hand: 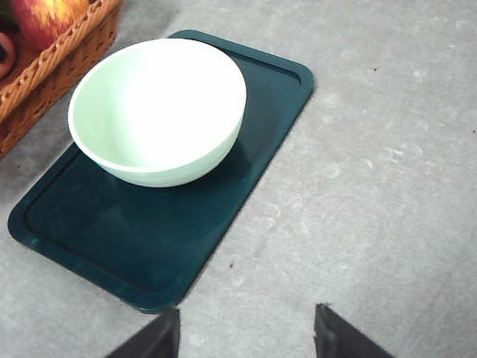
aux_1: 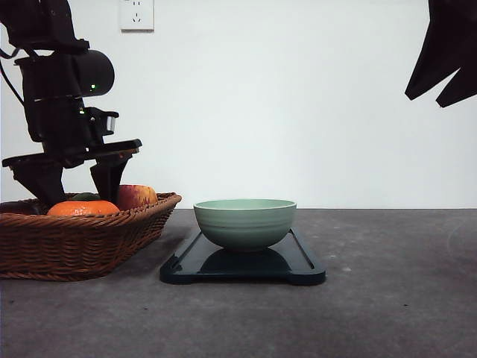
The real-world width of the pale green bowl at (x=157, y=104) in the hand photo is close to 131 millimeters.
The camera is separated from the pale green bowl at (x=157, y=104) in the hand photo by 364 millimeters.
